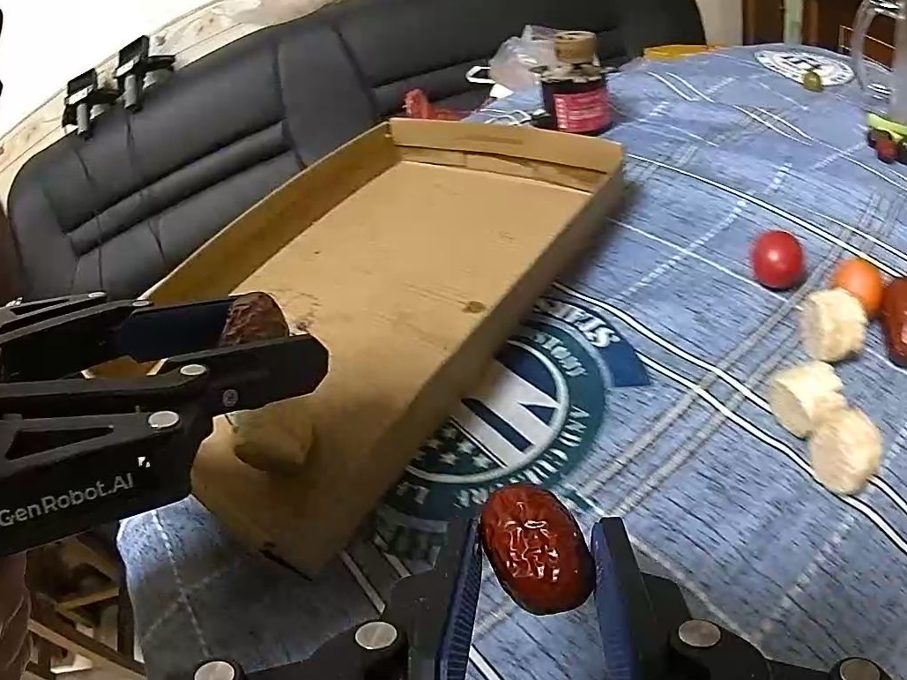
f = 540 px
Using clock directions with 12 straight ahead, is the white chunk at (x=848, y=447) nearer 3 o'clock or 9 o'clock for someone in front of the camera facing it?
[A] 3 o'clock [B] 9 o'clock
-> [B]
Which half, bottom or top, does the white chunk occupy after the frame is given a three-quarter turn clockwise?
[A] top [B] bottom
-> [A]
